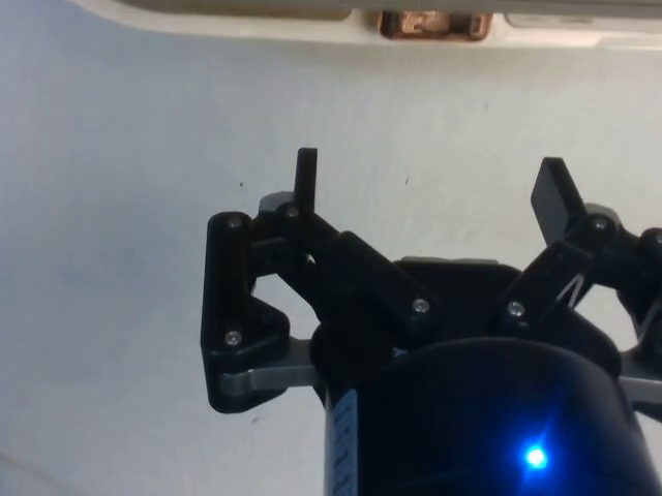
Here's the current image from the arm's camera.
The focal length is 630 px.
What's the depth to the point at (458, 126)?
I'd estimate 419 millimeters.
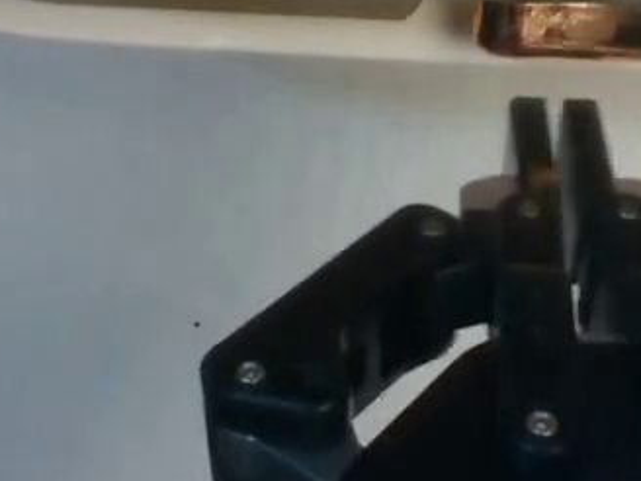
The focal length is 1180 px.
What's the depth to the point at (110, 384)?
I'd estimate 433 millimeters.
